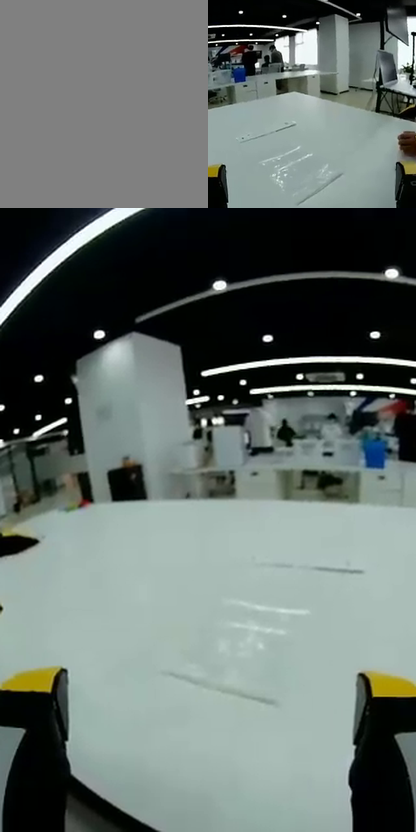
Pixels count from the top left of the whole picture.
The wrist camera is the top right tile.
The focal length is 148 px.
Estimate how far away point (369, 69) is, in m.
4.770
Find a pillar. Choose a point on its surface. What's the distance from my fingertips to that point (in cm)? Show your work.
Where the fingertips would meet: pixel (305, 154), depth ≈ 12.4 cm
Pillar: pixel (333, 51), depth ≈ 454.4 cm
Ahead = object depth − fingertip depth = 454.4 − 12.4 = 442.0 cm
Right of the fingertips ≈ 81.4 cm
Down from the fingertips ≈ -153.2 cm
Distance = √(ahead² + right² + down²) = √(442.0² + 81.4² + (-153.2)²) = 474.8 cm
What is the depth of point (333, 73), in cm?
434.5
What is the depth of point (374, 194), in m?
0.289
